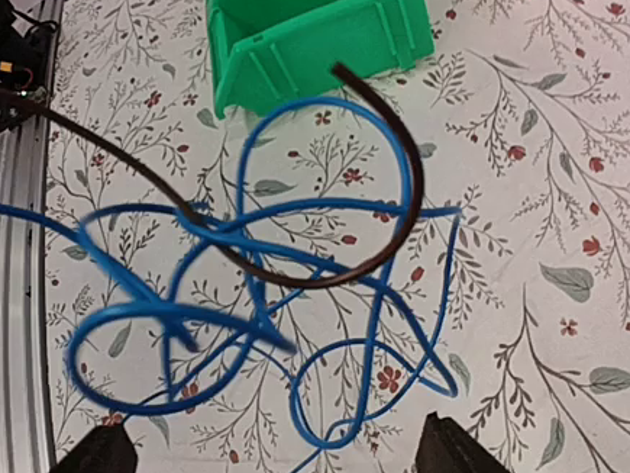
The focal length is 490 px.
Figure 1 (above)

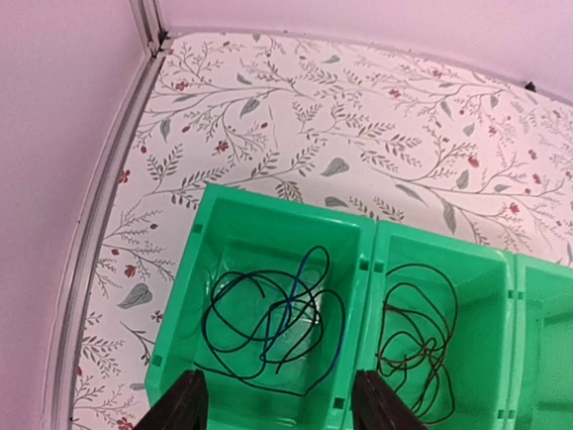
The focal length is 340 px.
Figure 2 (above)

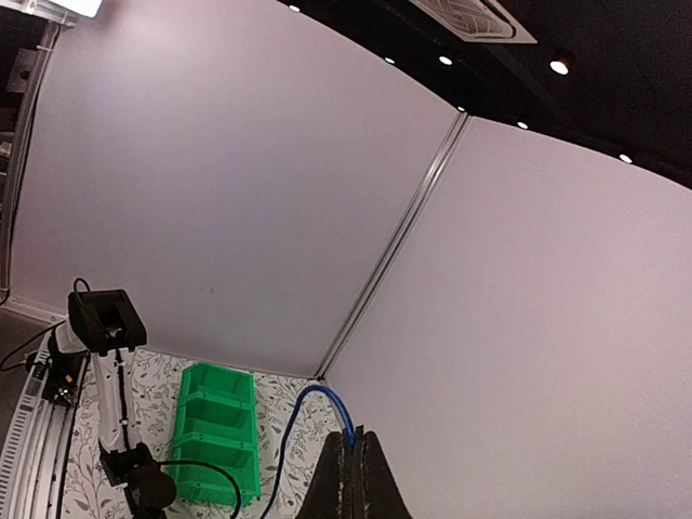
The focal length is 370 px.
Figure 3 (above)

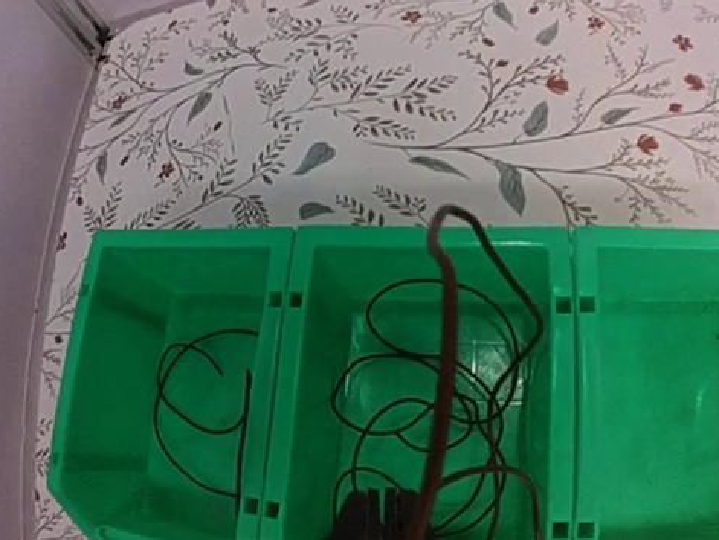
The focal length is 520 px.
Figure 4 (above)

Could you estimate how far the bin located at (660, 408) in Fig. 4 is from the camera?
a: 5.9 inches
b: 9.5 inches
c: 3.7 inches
b
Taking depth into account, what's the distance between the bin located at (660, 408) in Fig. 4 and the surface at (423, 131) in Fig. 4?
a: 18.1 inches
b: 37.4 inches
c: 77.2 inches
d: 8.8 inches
d
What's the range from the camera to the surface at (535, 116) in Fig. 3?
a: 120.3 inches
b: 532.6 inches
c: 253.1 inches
a
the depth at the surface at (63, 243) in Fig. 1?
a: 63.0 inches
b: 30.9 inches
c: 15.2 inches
c
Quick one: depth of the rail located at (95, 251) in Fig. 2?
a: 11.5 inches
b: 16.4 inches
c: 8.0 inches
a
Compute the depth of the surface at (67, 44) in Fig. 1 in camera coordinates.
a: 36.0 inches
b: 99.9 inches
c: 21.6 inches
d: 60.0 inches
c
